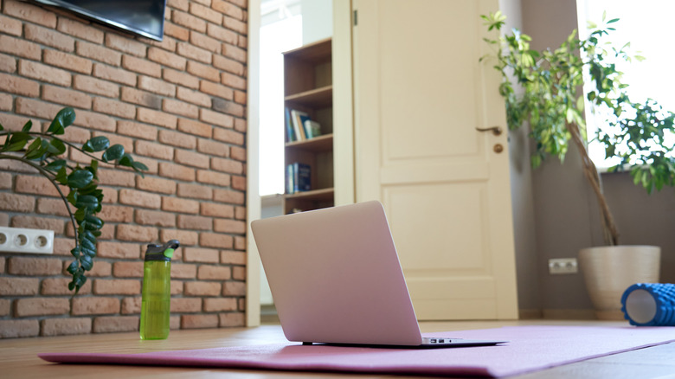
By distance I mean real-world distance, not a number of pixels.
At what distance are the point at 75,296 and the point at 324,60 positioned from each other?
310cm

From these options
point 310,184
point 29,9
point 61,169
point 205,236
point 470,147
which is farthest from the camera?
point 310,184

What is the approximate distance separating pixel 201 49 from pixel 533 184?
7.90 ft

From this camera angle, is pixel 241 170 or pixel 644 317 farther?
pixel 241 170

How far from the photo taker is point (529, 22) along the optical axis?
445cm

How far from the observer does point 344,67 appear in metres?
4.11

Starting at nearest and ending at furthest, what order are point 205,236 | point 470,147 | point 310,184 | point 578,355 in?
point 578,355 < point 205,236 < point 470,147 < point 310,184

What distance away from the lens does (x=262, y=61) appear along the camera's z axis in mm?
5695

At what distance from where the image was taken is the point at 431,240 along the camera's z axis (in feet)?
12.0

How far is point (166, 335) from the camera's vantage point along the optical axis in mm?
2033

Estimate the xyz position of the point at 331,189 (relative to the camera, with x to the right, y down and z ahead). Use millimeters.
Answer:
(-39, 3, 4391)

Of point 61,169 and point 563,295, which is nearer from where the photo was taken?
point 61,169

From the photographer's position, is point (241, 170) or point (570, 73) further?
point (570, 73)

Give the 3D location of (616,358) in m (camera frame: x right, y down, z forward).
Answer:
(0.47, 0.29, 1.08)

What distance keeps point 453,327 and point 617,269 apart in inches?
52.0

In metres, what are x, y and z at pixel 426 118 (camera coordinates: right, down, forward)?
(0.53, -0.42, 3.79)

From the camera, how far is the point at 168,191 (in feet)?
9.26

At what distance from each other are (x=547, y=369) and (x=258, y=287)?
2.42 metres

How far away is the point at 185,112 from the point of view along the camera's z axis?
2.97 m

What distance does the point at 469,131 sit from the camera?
3711 mm

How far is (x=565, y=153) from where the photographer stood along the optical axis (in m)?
4.20

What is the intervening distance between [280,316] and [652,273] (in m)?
2.77

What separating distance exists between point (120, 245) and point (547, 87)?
8.47 ft
